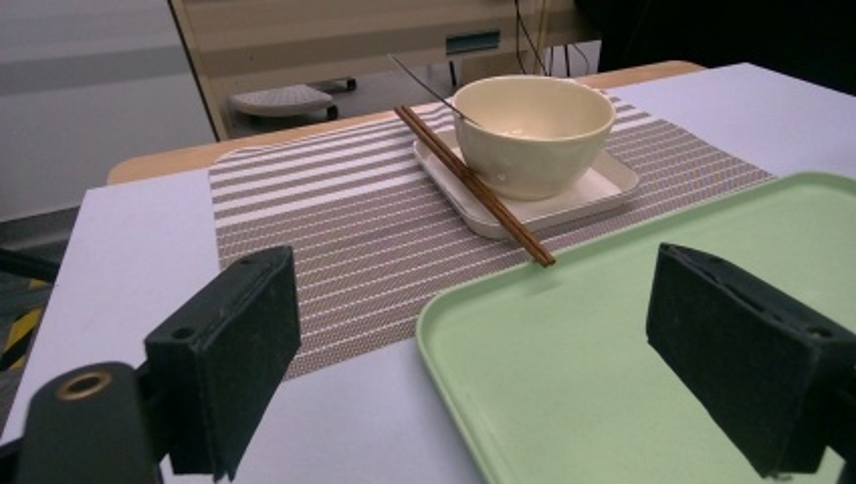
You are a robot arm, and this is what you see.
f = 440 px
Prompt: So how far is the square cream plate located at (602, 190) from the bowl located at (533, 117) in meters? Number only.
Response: 0.086

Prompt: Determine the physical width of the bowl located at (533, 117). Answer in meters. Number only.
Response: 0.101

